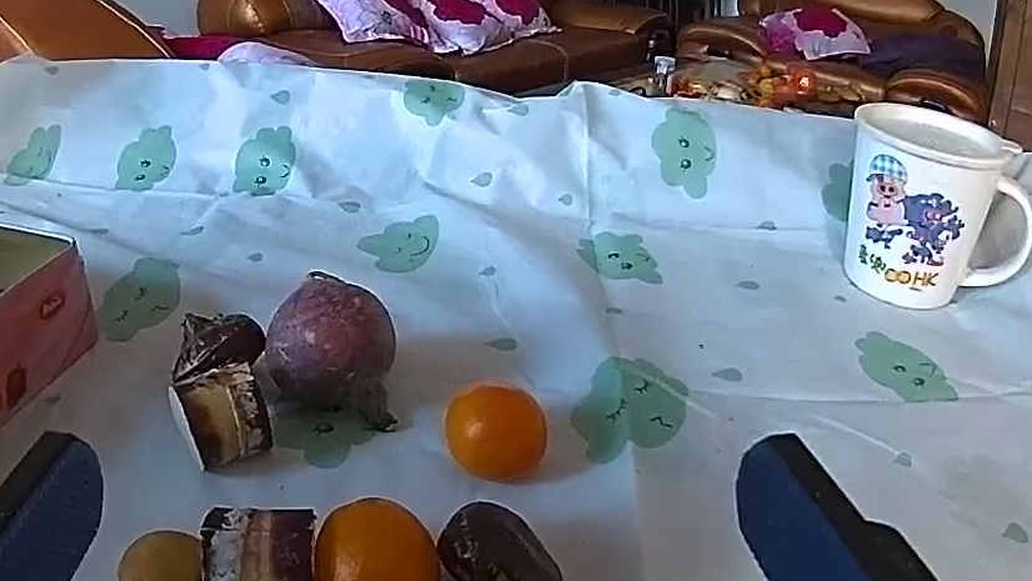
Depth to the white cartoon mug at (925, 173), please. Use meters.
0.340 meters
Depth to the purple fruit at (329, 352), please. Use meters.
0.274 meters
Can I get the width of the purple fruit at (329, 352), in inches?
1.9 inches
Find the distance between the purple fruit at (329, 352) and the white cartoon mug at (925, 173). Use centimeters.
31.4 centimeters
